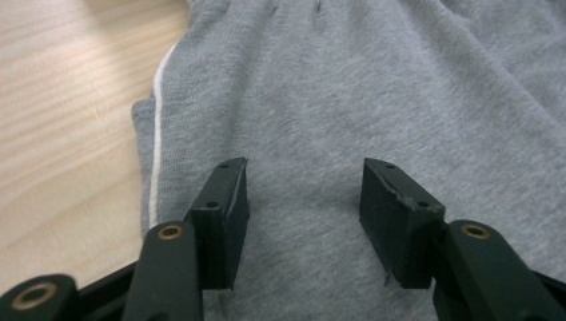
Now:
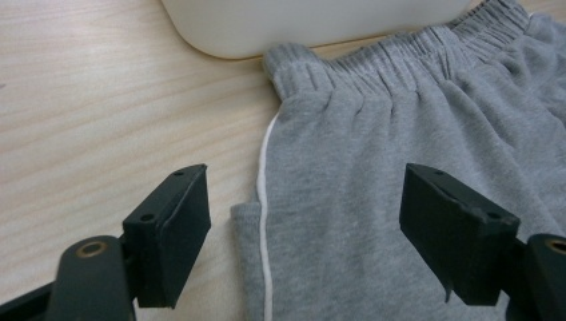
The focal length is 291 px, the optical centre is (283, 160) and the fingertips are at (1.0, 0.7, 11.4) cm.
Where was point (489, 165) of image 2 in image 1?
[436, 39]
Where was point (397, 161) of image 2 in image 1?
[326, 53]
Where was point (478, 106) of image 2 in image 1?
out of view
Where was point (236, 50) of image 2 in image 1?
out of view
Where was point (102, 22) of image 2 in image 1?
out of view
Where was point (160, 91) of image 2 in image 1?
[76, 15]
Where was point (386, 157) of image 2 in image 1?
[313, 50]
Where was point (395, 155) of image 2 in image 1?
[325, 48]
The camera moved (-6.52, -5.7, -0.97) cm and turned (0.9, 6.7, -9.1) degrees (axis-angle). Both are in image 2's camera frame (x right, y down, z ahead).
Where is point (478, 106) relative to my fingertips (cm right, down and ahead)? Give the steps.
Same point in image 1: out of view, so can't triangulate
Estimated depth ~ 18.2 cm
Right of the camera ~ 12.4 cm
Down from the camera ~ -3.4 cm
Offset = (right, down, depth) - fingertips = (12.4, -3.4, 18.2) - (1.0, 0.7, 11.4) = (11.4, -4.1, 6.8) cm
Is that point where the fingertips would close? no
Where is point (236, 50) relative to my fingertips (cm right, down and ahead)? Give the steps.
Same point in image 1: out of view, so can't triangulate
Estimated depth ~ 16.8 cm
Right of the camera = (x - centre x) * depth / focal length = (236 - 283) * 16.8 / 291 = -2.7 cm
Down from the camera = (y - centre y) * depth / focal length = (50 - 160) * 16.8 / 291 = -6.4 cm
Offset = (right, down, depth) - fingertips = (-2.7, -6.4, 16.8) - (1.0, 0.7, 11.4) = (-3.7, -7.1, 5.4) cm
Is that point where the fingertips would close? no
